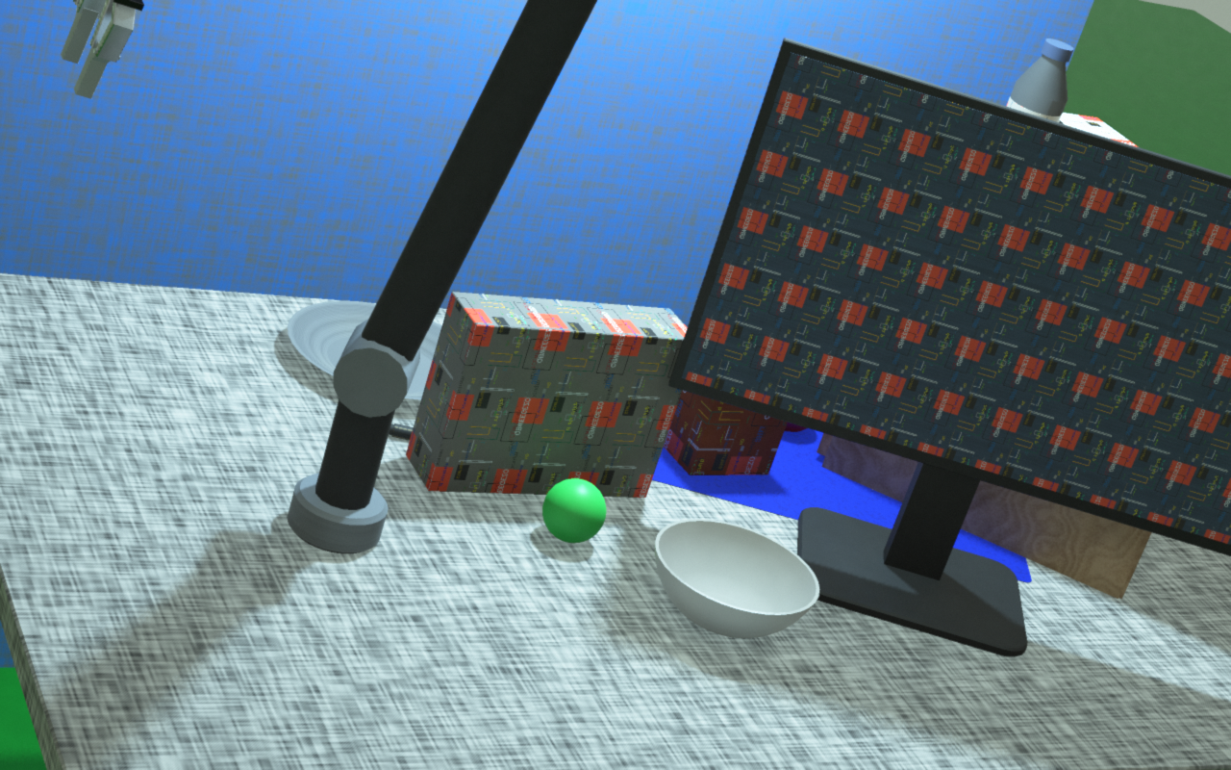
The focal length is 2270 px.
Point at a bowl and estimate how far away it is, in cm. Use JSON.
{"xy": [733, 577], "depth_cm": 201.4}
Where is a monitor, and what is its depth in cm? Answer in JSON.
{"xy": [969, 326], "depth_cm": 201.1}
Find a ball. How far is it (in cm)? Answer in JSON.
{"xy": [574, 510], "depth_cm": 197.8}
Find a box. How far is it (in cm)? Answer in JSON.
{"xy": [546, 396], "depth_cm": 201.9}
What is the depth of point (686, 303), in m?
2.842
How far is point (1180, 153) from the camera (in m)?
6.364
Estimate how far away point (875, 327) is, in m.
2.019
